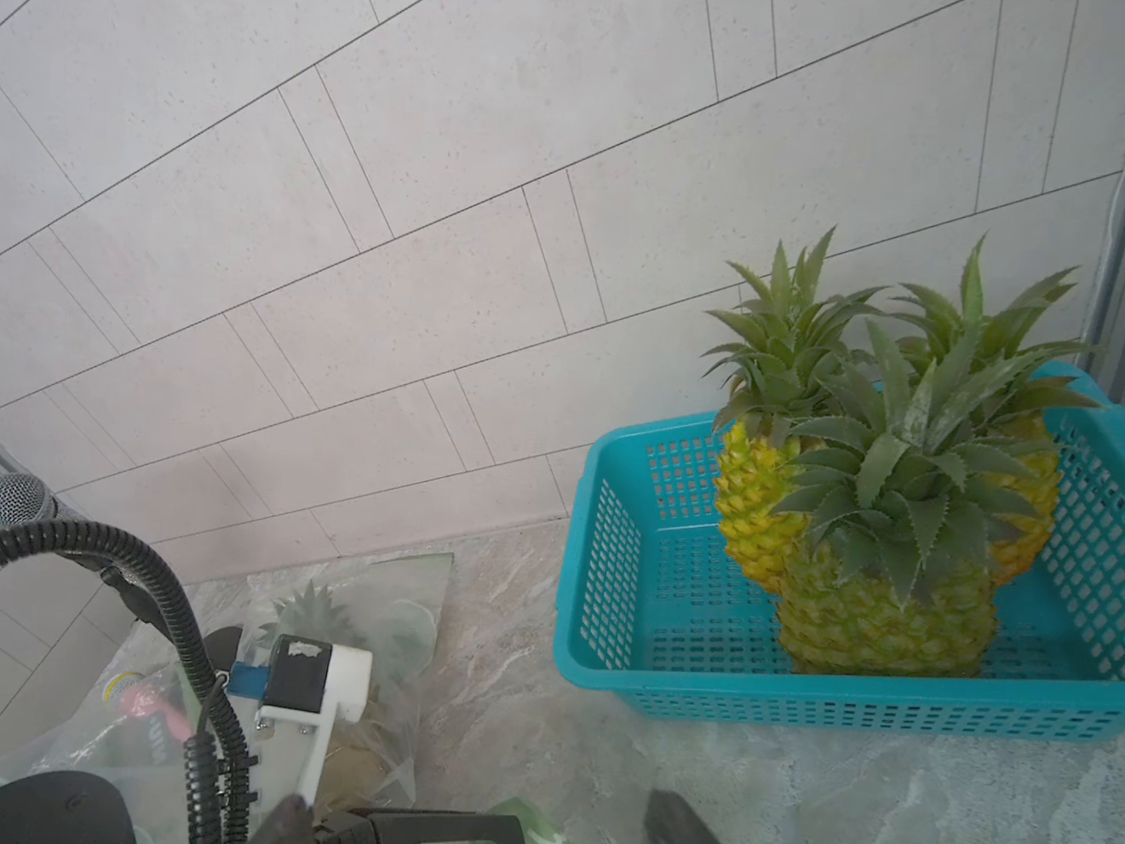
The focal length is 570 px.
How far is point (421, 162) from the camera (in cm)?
46.7
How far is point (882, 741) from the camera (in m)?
0.388
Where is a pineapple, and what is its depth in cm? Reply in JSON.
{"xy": [789, 352], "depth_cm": 36.2}
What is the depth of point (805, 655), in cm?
37.8
